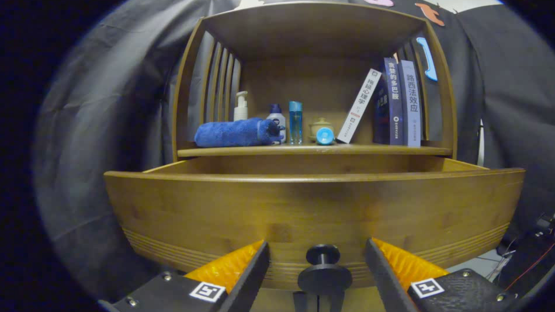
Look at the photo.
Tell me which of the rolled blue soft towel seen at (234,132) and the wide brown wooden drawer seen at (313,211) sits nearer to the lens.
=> Pretty sure it's the wide brown wooden drawer.
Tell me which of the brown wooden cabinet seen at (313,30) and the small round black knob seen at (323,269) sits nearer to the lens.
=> Pretty sure it's the small round black knob.
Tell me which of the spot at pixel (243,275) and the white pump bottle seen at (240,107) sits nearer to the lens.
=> Pretty sure it's the spot at pixel (243,275).
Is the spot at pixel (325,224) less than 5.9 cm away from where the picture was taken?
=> Nope
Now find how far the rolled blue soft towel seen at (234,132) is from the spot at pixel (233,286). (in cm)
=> The distance is about 32.6 cm.
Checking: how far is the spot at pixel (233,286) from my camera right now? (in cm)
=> 7.7 cm.
